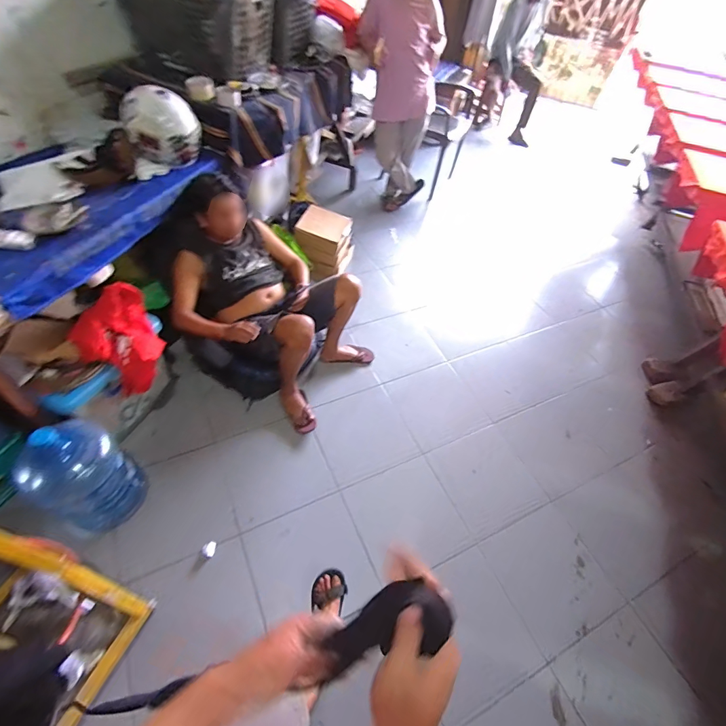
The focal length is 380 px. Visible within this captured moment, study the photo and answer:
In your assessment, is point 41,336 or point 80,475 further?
point 41,336

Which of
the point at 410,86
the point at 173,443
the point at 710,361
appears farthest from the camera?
the point at 410,86

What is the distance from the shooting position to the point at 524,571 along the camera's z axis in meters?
1.440

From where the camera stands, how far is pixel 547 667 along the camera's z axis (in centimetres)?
125.7

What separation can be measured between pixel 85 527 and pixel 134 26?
2.042 metres

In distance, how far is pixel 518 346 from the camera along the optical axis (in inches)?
87.41

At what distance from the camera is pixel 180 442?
5.198ft

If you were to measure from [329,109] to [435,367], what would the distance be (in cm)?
151.2

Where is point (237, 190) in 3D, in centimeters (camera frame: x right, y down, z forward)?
(-49.5, -68.0, 150.2)

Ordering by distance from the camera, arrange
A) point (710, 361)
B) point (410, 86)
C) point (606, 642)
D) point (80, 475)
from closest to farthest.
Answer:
point (80, 475), point (606, 642), point (710, 361), point (410, 86)

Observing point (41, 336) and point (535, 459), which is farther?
point (535, 459)

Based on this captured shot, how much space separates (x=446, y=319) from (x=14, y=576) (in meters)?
2.157

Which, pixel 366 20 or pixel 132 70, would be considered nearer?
pixel 132 70

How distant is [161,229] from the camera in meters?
1.514

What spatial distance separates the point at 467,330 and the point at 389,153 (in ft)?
4.332

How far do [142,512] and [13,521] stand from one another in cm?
50.9

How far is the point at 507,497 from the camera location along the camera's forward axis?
5.151 feet

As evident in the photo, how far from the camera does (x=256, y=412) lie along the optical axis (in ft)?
5.663

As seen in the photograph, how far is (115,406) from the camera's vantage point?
1.415 m

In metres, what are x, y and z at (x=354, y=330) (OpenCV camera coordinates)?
(-0.048, -0.186, 2.154)

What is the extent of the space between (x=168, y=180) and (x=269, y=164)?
0.680 m

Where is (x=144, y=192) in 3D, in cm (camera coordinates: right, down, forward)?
(-77.9, -60.9, 136.3)

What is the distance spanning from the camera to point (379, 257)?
2.495 meters
